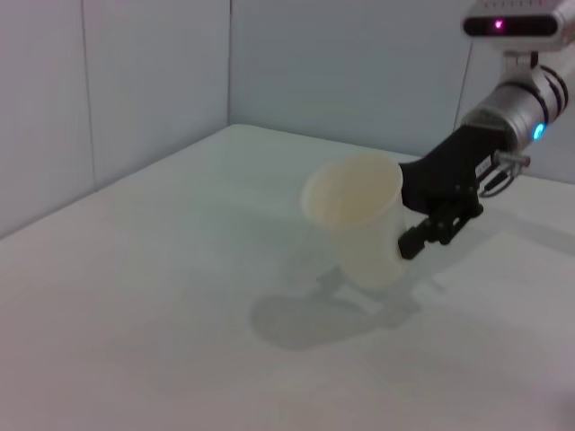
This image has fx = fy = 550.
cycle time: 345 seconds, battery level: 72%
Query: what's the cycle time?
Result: 345 seconds
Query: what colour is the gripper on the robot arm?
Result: black
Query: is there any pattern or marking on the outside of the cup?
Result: no, the cup looks plain with no visible pattern.
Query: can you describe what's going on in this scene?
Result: a robot arm is holding a pale cup above a plain white surface, and the cup casts a soft shadow below it. light-coloured panels stand behind and to the left, and the image is a bit blurry.
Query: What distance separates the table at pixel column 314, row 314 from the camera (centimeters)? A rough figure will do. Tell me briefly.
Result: Depth: 46 centimetres.
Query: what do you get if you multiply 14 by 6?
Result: 84
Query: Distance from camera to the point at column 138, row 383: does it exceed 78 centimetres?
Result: Nope
